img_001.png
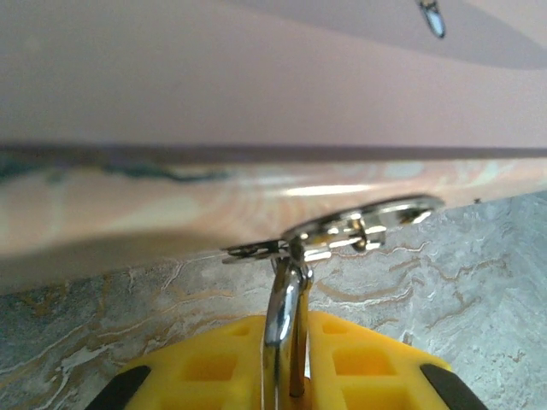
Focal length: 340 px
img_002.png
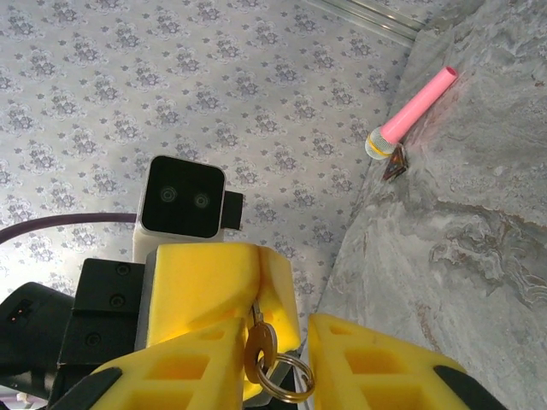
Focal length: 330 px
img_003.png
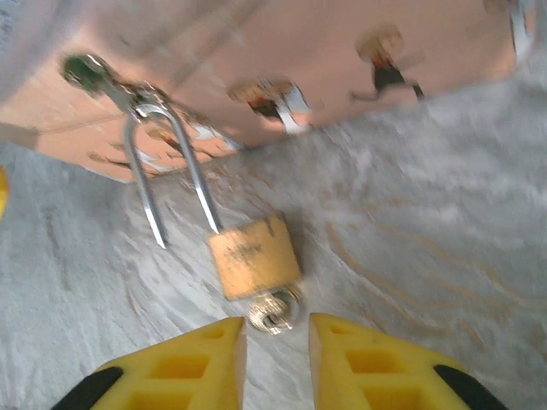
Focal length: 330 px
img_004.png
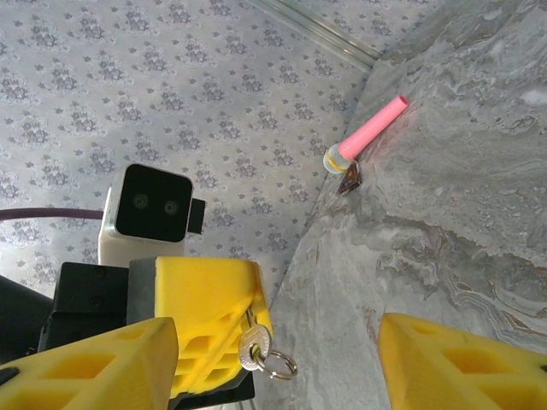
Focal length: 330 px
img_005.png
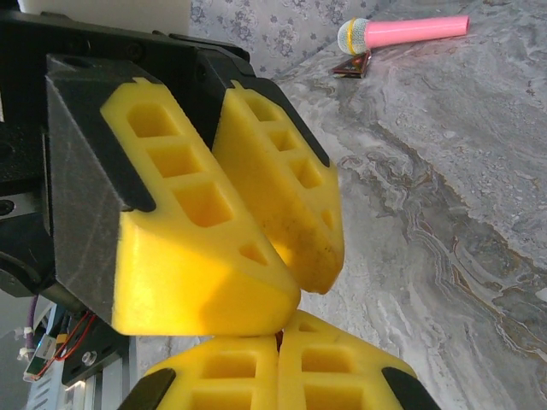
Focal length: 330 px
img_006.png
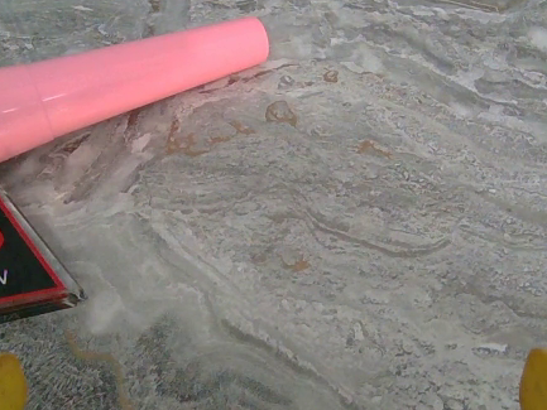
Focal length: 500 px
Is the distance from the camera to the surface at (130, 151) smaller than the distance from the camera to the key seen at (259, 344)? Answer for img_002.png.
No.

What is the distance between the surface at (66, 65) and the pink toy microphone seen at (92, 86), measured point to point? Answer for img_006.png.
0.012 m.

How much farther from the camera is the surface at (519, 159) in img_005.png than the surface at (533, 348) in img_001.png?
0.084 m.

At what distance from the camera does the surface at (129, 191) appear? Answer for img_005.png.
0.060 m.

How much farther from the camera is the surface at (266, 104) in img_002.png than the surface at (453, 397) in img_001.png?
0.642 m.

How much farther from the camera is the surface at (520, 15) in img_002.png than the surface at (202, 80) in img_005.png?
0.254 m.

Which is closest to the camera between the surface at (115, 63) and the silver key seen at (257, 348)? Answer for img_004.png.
The silver key seen at (257, 348).

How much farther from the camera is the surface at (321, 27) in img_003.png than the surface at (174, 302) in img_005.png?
0.021 m.

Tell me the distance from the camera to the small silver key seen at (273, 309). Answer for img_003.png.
0.128 m.

